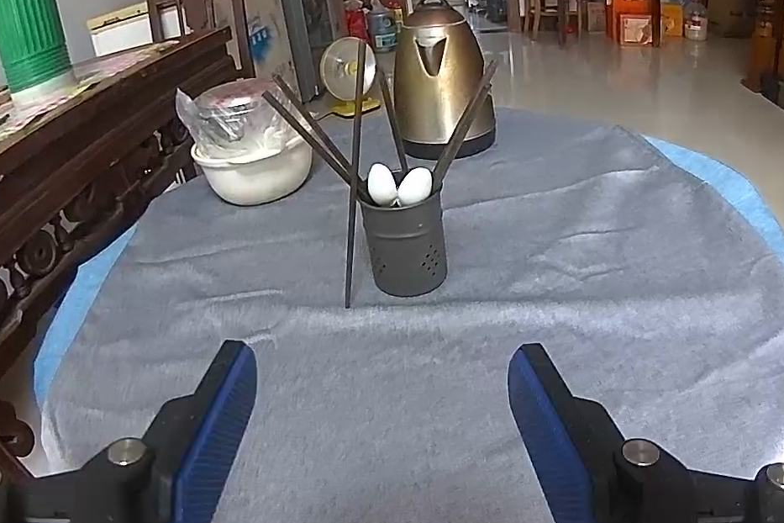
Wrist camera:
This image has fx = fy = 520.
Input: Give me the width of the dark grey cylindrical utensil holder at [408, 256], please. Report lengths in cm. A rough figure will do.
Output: about 7 cm
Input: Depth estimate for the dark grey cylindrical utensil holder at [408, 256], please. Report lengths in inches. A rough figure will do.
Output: about 18 in
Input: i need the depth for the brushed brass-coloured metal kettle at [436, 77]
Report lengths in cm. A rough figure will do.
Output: about 70 cm
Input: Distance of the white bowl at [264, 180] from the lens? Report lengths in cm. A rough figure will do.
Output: about 68 cm
